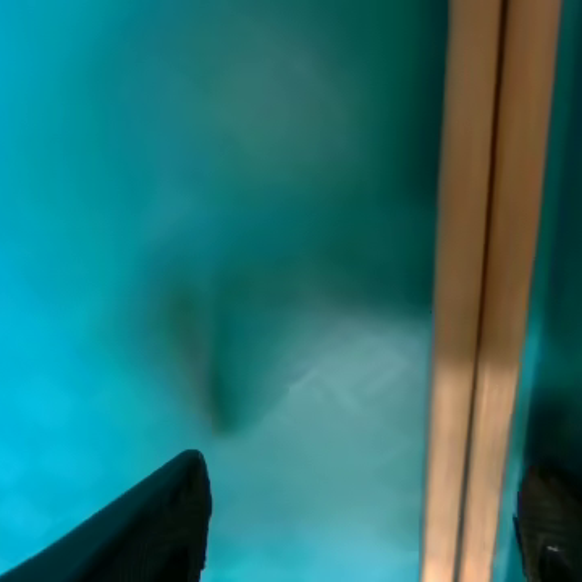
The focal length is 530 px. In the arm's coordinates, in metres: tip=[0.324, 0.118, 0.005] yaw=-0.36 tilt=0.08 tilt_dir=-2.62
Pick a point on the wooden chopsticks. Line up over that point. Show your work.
Wooden chopsticks: pixel (487, 291)
Where the gripper would land: (363, 457)
Error right in the image: about 0.020 m
Error up in the image: about 0.036 m
Image right, in the arm's axes = (cos(yaw), sin(yaw)) = (cos(-0.36), sin(-0.36)) = (0.936, -0.352)
Image up, in the arm's axes = (-sin(yaw), cos(yaw)) = (0.352, 0.936)
Move = error right * image right + error up * image up = 0.020 * (0.936, -0.352) + 0.036 * (0.352, 0.936) = (0.031, 0.027) m
Target = tip + move = (0.324, 0.118) + (0.031, 0.027) = (0.355, 0.145) m
Distance to move = sqrt(0.031^2 + 0.027^2) = 0.041 m
Lined up to begin with (within 0.02 m)? 0.041 >= 0.02, so no
